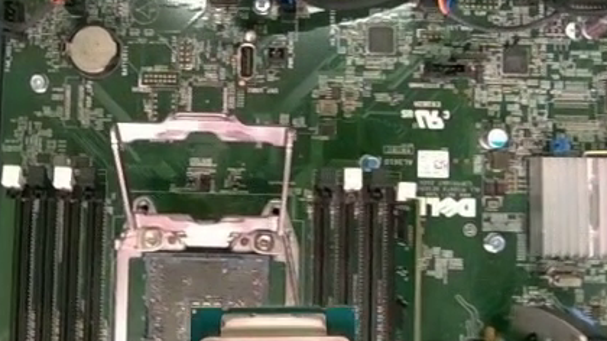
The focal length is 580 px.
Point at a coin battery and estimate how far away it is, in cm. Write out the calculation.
Location: (91, 48)
Edges: (75, 31), (113, 69)
Span in the image = √((113 − 75)² + (69 − 31)²) = 54 px
Actual span ≈ 2.3 cm
Distance = focal length × actual span ÷ span in the image = 580 × 2.3 ÷ 54 = 24.7 cm
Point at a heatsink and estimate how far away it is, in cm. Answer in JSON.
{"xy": [588, 208], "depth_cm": 23.0}
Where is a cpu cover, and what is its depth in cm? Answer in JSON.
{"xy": [201, 129], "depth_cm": 24.2}
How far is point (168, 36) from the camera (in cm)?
24.7
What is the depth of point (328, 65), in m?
0.25
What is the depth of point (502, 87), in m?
0.24
